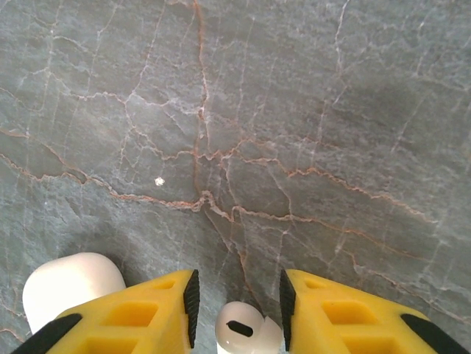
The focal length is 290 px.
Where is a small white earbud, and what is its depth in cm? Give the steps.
Location: (244, 332)
Edge pixels: (215, 327), (279, 327)
Apparent size = 279 - 215 = 64 px
Real size ~ 2.1 cm
Distance from the camera = focal length * real size / apparent size = 290 * 2.1 / 64 = 9.5 cm
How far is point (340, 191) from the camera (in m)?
0.084
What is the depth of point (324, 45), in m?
0.080
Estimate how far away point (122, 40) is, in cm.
10.2
